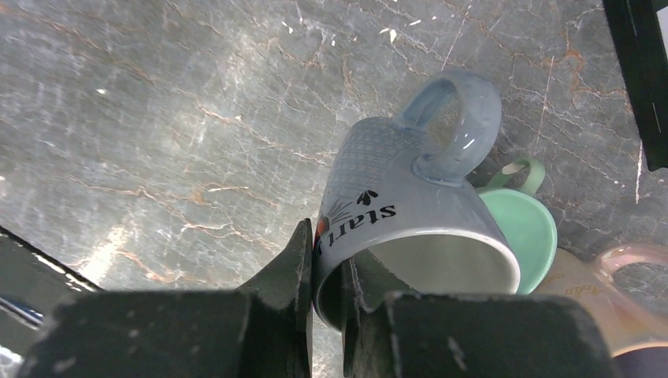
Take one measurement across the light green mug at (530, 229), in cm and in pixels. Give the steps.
True size ≈ 7.8 cm
Edge pixels: (505, 166), (547, 272)
Size in pixels = √((547 − 505)² + (272 − 166)²) = 114 px
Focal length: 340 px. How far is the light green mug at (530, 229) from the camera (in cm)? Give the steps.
Distance from the camera = focal length × true size / size in pixels = 340 × 7.8 / 114 = 23.3 cm
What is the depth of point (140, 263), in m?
0.30
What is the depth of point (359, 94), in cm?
25.4
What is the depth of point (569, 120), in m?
0.26
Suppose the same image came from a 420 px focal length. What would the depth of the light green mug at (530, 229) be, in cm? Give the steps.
Distance from the camera = focal length × true size / size in pixels = 420 × 7.8 / 114 = 28.7 cm
